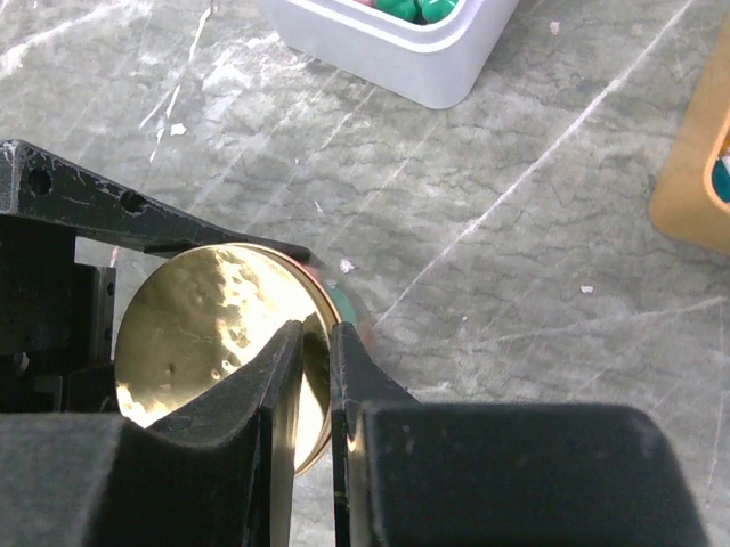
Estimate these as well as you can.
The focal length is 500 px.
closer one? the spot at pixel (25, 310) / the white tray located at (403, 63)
spot at pixel (25, 310)
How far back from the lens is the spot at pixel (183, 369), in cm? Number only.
16.3
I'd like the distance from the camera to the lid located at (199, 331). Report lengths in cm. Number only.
16.2
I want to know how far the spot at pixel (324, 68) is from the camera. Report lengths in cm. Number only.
22.7
